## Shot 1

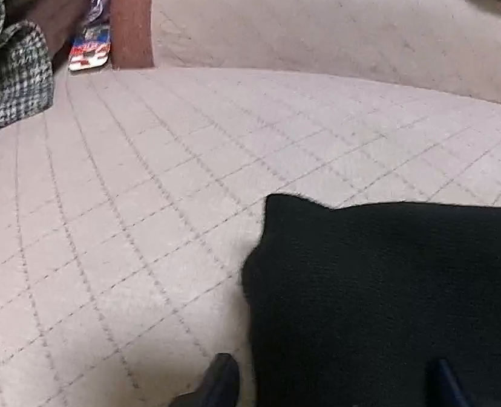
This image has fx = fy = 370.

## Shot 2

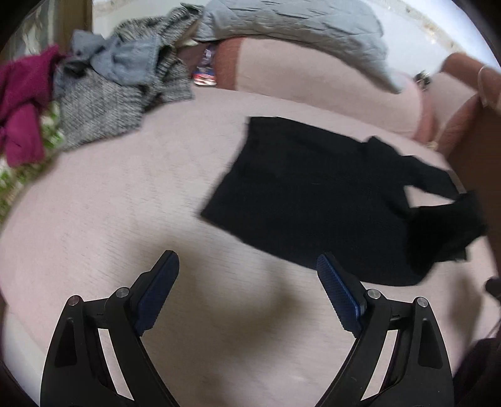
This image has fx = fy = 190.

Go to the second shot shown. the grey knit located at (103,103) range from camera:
0.263 m
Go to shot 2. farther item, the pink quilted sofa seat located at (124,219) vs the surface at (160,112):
the surface at (160,112)
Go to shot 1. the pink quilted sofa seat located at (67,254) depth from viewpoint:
0.200 m
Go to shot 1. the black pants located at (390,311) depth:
0.100 m
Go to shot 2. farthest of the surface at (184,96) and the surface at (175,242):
the surface at (184,96)
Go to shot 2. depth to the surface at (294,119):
0.363 m
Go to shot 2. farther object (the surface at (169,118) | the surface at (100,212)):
the surface at (169,118)
